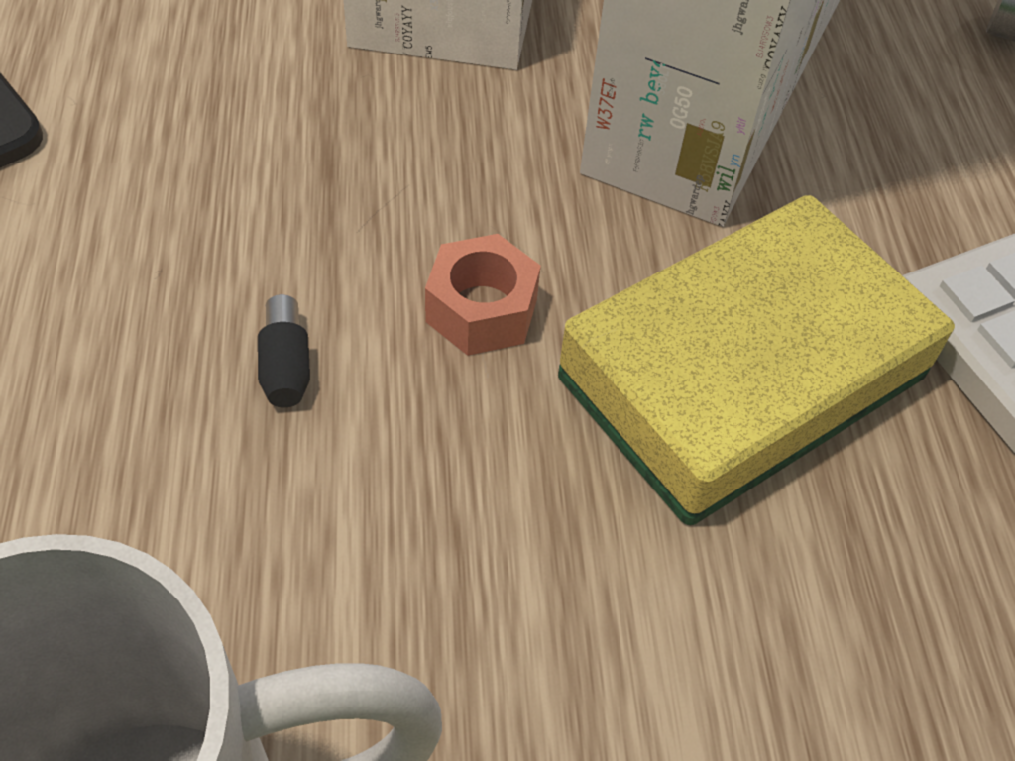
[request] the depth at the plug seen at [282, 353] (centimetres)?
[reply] Around 33.4 centimeters.
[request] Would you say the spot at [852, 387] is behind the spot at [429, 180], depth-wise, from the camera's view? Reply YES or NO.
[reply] NO.
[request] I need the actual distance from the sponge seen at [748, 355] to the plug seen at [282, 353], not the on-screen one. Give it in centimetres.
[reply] Around 13.4 centimeters.
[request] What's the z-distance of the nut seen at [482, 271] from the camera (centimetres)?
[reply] Around 36.6 centimeters.
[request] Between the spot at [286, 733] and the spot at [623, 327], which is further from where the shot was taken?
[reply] The spot at [623, 327].
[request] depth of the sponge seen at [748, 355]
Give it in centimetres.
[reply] Around 32.6 centimeters.
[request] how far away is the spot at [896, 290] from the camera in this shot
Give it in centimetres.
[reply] Around 34.3 centimeters.
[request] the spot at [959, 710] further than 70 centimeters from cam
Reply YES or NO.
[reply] NO.
